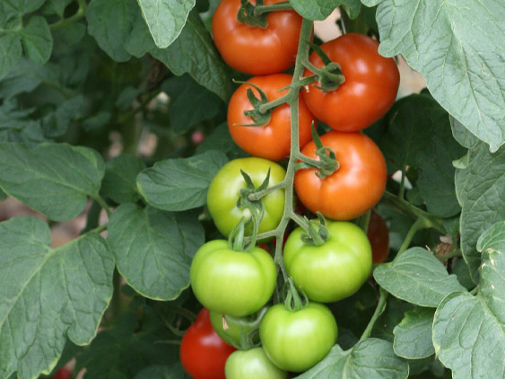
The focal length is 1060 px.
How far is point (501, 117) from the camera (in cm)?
65.4
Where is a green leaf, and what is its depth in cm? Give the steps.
Pixel: (186, 54)
Endpoints: (133, 29), (229, 76)
Span in the image = sqrt((229 - 133)**2 + (76 - 29)**2) = 107 px
Real span ~ 8.2 cm
Distance = focal length * real span / span in the image = 1060 * 8.2 / 107 = 81.2 cm
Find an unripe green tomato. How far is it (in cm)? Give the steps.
Pixel: (329, 262)
Endpoints: (288, 272), (370, 252)
Span in the image = sqrt((370 - 288)**2 + (272 - 252)**2) = 84 px
Real span ~ 5.8 cm
Distance = focal length * real span / span in the image = 1060 * 5.8 / 84 = 73.2 cm
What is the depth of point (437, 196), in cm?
81.0
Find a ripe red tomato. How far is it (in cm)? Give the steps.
Pixel: (357, 84)
Endpoints: (337, 129), (371, 39)
Span in the image = sqrt((371 - 337)**2 + (129 - 39)**2) = 96 px
Real span ~ 6.9 cm
Distance = focal length * real span / span in the image = 1060 * 6.9 / 96 = 76.2 cm
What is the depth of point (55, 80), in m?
1.060
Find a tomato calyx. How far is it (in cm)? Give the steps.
Pixel: (323, 160)
Endpoints: (311, 129), (328, 175)
Span in the image = sqrt((328 - 311)**2 + (175 - 129)**2) = 49 px
Real span ~ 3.4 cm
Distance = focal length * real span / span in the image = 1060 * 3.4 / 49 = 73.6 cm
